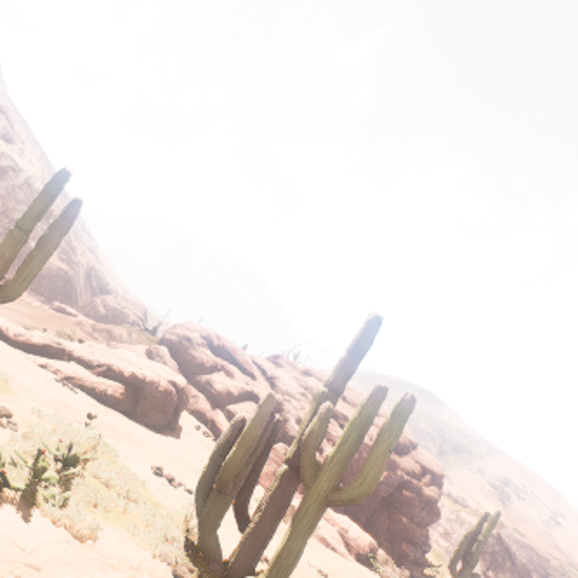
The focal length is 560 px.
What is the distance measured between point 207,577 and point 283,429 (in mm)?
12774

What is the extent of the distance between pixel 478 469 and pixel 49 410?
70.4m

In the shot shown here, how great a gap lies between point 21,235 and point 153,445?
6.24 m

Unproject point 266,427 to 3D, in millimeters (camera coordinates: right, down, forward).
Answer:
(-326, 1737, 6869)

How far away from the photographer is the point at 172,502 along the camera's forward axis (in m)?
8.73

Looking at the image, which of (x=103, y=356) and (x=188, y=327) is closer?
(x=103, y=356)

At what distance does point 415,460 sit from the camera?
21560 millimetres

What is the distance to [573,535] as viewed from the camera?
69.7m

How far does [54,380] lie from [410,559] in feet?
42.5

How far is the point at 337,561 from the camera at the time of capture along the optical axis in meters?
12.7

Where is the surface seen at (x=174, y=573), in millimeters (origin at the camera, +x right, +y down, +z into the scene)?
(-1263, 3095, 5790)

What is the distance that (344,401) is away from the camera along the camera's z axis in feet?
74.3

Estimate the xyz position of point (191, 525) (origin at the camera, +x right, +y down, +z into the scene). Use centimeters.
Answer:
(-138, 328, 746)

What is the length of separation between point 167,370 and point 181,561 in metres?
9.89

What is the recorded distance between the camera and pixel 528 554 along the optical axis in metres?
56.9

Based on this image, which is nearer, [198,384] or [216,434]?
[216,434]

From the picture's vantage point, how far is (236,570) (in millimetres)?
6640

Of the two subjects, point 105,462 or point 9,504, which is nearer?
point 9,504

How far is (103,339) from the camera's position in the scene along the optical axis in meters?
22.4

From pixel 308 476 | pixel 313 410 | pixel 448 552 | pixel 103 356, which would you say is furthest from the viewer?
pixel 448 552

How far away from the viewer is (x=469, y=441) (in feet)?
257

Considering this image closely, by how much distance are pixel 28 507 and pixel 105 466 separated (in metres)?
2.93

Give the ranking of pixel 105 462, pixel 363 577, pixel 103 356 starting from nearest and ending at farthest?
pixel 105 462 < pixel 363 577 < pixel 103 356
